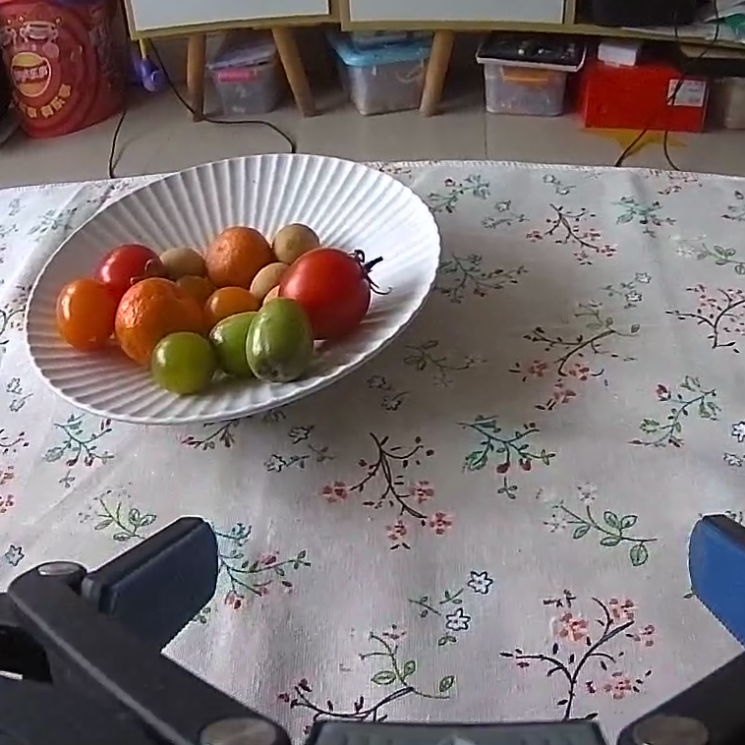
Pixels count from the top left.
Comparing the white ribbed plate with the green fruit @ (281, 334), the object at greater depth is the white ribbed plate.
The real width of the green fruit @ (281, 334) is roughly 26 millimetres.
